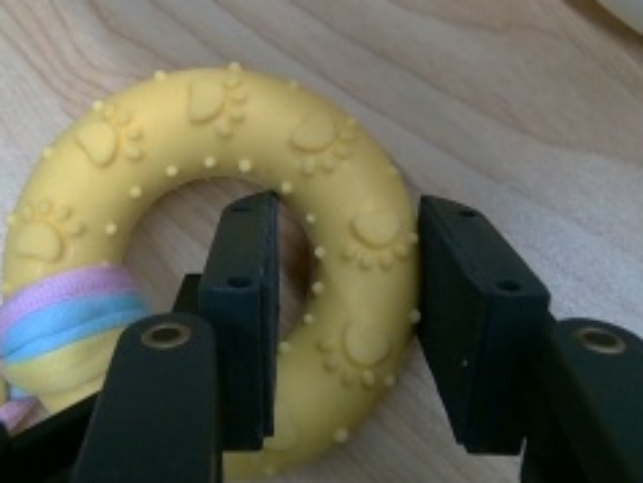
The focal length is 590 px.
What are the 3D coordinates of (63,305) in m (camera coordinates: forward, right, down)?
(0.080, -0.035, 0.009)

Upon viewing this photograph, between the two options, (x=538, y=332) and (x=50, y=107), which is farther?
(x=50, y=107)

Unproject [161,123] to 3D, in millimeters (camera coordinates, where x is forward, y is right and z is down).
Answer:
(88, -24, -18)

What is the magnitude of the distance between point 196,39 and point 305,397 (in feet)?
0.26

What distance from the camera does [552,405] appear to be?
0.230ft

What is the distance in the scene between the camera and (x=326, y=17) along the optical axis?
12.5cm

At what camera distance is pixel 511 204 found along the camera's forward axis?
0.12 metres

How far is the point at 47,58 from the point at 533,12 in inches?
4.08

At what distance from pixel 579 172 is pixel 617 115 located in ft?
0.05

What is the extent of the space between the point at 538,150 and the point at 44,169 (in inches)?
3.67

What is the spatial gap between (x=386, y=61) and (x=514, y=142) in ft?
0.10

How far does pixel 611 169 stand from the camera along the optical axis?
12.2 centimetres

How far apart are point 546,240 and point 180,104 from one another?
7.6 centimetres

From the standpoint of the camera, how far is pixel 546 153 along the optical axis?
0.12m

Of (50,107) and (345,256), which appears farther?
(50,107)

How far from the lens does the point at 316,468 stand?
109mm

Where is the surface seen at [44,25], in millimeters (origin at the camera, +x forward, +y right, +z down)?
(121, -58, -46)

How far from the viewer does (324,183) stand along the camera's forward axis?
0.295ft

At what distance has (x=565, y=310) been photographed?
117mm

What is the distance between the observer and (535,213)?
0.12 metres
